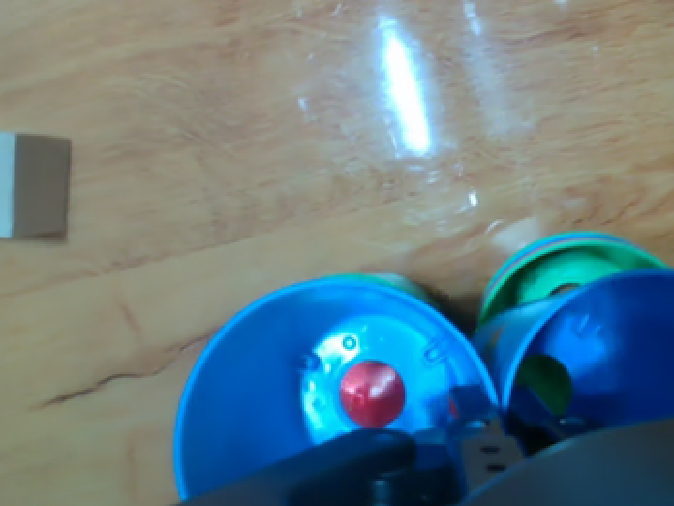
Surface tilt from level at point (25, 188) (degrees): 88
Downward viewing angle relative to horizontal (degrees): 78
